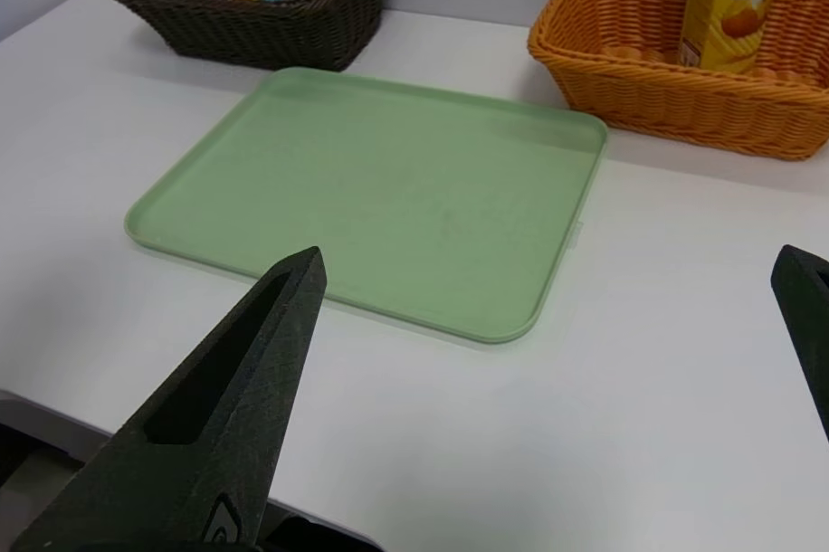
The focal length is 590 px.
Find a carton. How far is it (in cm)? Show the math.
Position in the image: (727, 10)
Edges: (686, 4), (764, 19)
Span in the image = √((764 − 686)² + (19 − 4)²) = 79 px
Physical span ≈ 6.6 cm
Depth = focal length × physical span ÷ span in the image = 590 × 6.6 ÷ 79 = 49.3 cm
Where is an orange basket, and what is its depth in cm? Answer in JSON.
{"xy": [718, 107], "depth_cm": 48.1}
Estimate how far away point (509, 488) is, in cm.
35.5
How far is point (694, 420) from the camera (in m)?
0.373
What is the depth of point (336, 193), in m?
0.524
